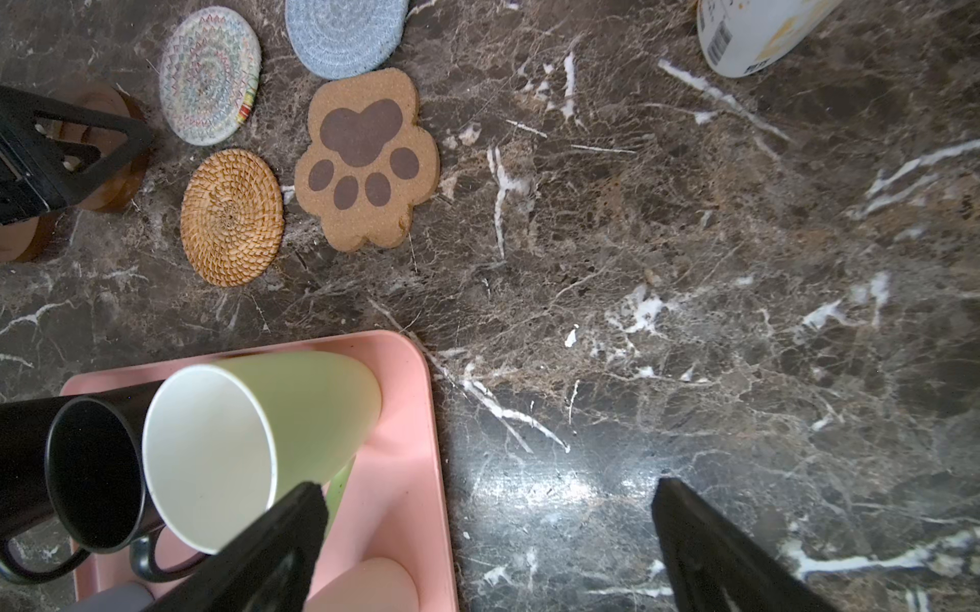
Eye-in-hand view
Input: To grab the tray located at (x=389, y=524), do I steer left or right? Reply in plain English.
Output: The tray located at (x=389, y=524) lies to the gripper's left.
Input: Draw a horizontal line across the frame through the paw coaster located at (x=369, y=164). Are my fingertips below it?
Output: Yes.
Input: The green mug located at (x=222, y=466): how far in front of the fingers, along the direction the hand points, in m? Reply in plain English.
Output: In the pointing direction, the distance still to close between the jaws and the green mug located at (x=222, y=466) is 0.071 m.
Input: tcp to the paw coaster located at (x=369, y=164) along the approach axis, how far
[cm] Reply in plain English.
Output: Projected onto the approach axis, the distance from the fingertips to the paw coaster located at (x=369, y=164) comes to 20.6 cm.
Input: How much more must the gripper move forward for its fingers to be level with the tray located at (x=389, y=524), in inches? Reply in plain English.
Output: The remaining forward travel before the fingers are even with the tray located at (x=389, y=524) is 3.7 in.
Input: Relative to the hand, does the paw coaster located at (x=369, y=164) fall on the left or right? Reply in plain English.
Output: To reach the paw coaster located at (x=369, y=164), the hand has to go left.
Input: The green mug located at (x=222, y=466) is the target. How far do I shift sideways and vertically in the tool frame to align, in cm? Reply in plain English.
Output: The sideways and vertical offset from the gripper's axis to the green mug located at (x=222, y=466) is 14.6 cm left and 7.3 cm down.
